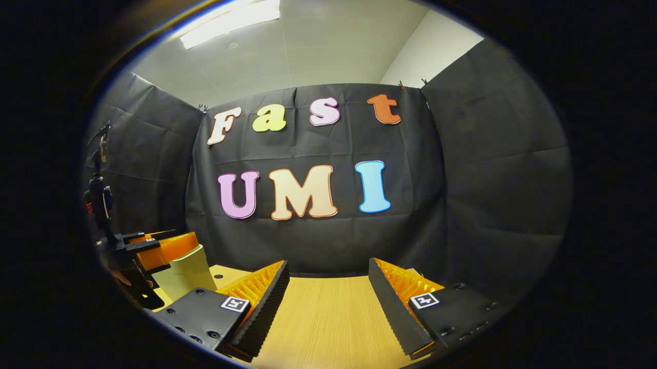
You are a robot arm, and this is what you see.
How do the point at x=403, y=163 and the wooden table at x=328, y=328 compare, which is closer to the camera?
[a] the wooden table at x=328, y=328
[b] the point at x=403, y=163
a
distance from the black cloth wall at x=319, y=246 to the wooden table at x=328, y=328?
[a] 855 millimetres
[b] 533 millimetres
b
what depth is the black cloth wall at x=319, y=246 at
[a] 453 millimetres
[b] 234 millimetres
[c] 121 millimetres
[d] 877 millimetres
d
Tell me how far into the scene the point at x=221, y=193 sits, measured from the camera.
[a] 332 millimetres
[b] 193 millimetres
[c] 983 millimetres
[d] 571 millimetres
c
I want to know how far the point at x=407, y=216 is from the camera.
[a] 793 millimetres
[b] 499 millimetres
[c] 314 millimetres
a
